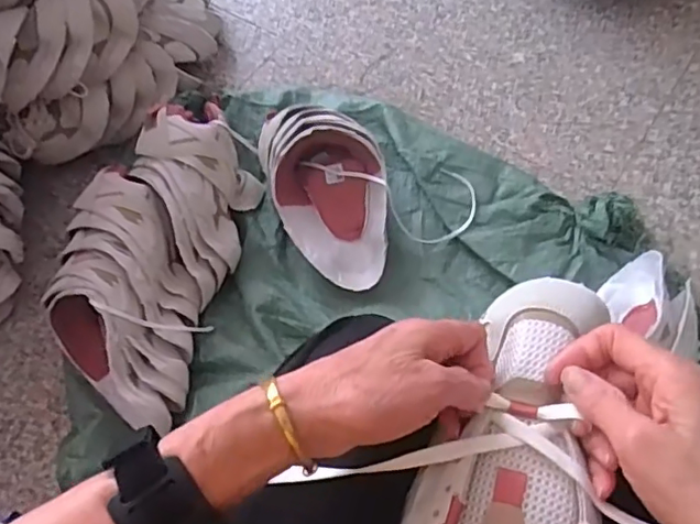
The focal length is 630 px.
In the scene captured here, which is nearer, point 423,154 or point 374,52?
point 423,154

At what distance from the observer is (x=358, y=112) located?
1.057 m

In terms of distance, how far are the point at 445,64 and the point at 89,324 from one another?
746 mm

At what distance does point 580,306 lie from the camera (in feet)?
1.319

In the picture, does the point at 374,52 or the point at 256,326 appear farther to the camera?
the point at 374,52

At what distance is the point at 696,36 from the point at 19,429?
129.2 centimetres

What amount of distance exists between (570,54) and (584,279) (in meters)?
0.470

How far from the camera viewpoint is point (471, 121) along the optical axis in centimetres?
107.5

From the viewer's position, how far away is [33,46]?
3.286ft

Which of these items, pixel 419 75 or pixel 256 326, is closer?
pixel 256 326

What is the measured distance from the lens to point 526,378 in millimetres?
369

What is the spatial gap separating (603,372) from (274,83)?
0.924 m

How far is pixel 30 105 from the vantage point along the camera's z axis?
1.034 metres

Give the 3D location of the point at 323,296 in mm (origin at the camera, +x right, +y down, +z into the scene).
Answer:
(-40, 51, 936)

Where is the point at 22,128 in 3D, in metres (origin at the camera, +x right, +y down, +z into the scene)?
(-0.536, -0.219, 1.032)

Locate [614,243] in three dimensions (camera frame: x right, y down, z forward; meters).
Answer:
(0.380, -0.026, 0.906)

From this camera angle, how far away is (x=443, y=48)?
3.816 feet

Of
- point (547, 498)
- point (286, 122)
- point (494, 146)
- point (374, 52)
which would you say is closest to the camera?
point (547, 498)

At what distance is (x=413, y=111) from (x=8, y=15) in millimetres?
651

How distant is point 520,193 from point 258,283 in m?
0.417

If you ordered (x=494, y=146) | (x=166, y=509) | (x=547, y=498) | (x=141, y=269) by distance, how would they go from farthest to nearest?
(x=494, y=146)
(x=141, y=269)
(x=547, y=498)
(x=166, y=509)

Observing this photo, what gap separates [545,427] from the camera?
355mm

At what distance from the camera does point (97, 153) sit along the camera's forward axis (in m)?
1.130
